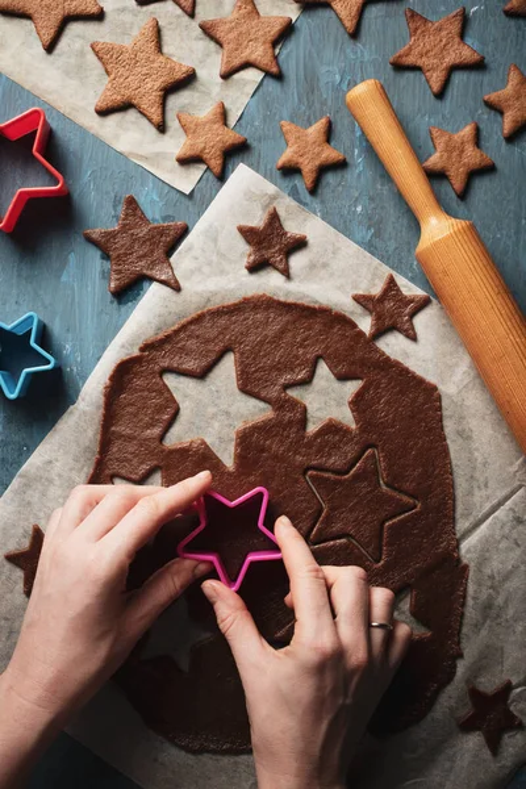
- estimated width of the pink star cookie cutter near [216, 555]: 5.3 cm
